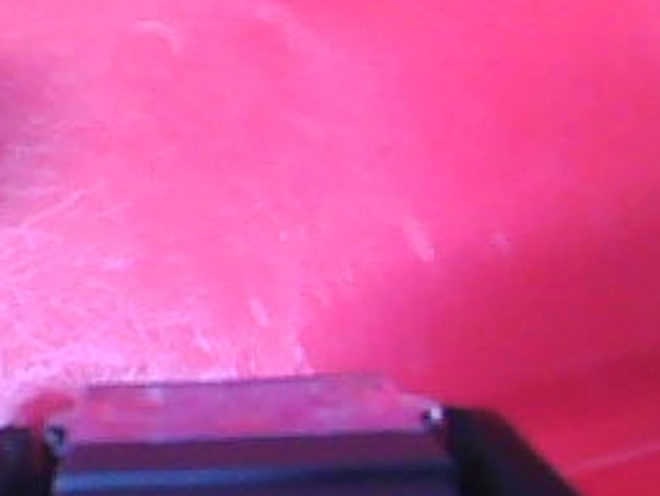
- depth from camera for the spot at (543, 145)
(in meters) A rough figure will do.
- Depth: 0.27m.
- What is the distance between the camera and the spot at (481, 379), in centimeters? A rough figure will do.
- I'd say 27cm.
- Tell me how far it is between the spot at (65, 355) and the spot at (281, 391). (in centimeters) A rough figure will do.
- Approximately 17cm.
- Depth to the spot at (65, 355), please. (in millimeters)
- Maybe 267mm.
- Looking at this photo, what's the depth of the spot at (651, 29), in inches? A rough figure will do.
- 11in or so.
